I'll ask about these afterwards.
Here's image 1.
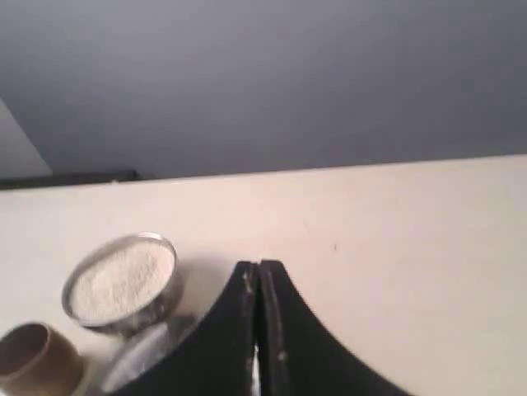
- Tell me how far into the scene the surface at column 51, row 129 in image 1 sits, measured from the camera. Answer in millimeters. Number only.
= 1077
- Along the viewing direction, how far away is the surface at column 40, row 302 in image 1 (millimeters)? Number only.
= 578
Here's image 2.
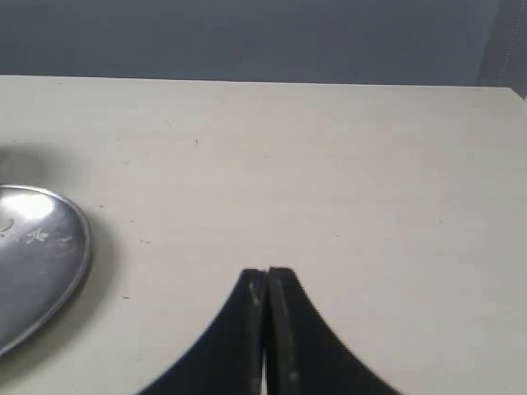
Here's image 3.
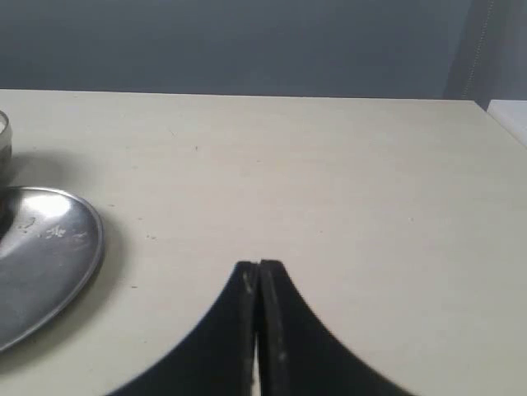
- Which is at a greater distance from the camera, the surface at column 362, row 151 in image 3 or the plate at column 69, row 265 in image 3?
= surface at column 362, row 151 in image 3
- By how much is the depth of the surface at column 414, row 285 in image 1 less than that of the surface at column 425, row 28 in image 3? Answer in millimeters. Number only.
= 384
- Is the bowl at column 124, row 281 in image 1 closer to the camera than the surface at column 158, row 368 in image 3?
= No
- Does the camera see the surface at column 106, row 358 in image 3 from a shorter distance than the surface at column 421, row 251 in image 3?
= Yes
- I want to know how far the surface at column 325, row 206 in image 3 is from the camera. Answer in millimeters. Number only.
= 430
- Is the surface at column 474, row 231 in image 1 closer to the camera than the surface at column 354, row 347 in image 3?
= No
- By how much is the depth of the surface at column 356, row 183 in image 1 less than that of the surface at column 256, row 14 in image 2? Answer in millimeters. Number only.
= 171
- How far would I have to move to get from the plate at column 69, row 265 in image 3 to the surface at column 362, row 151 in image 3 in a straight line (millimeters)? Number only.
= 362
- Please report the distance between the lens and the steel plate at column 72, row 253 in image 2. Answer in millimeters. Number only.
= 363
